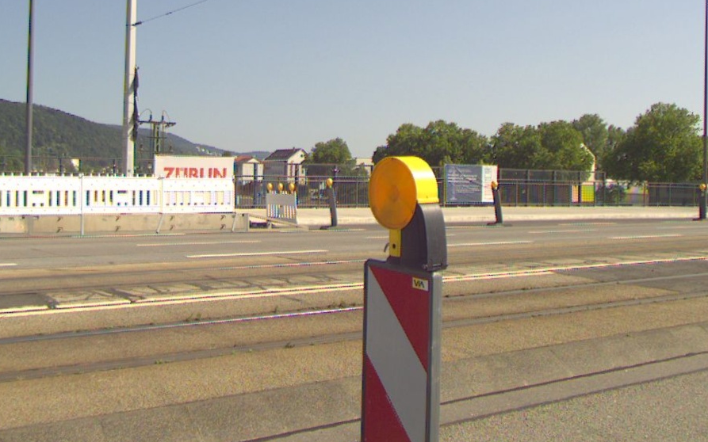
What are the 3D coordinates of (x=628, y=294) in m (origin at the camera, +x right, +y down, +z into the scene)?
(2.79, 0.71, 8.60)

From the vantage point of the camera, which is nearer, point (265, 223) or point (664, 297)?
point (664, 297)

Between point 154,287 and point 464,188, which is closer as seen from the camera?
point 154,287

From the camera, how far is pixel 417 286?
8539 mm

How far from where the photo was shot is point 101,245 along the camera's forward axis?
558 inches

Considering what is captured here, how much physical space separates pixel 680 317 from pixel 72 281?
231 inches

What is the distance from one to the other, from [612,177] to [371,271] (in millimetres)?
38156

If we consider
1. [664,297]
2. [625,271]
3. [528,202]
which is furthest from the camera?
[528,202]

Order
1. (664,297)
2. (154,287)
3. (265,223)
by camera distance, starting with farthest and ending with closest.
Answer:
(265,223)
(664,297)
(154,287)

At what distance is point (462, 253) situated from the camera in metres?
12.3

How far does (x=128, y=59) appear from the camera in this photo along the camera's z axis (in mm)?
23000

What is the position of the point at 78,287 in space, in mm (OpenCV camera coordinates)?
(-2842, 672, 7802)

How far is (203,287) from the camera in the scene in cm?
777

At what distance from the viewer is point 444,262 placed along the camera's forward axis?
10.7 metres

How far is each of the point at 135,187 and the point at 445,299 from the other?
13686 mm

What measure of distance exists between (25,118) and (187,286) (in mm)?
15657

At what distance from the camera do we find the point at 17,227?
1785 centimetres

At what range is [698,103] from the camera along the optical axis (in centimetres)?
4205

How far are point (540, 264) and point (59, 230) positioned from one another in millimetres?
12103

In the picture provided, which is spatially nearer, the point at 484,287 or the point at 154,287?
the point at 154,287

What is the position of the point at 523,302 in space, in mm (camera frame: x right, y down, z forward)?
(1591, 741, 7857)

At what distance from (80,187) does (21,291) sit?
39.7ft

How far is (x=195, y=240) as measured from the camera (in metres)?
15.5
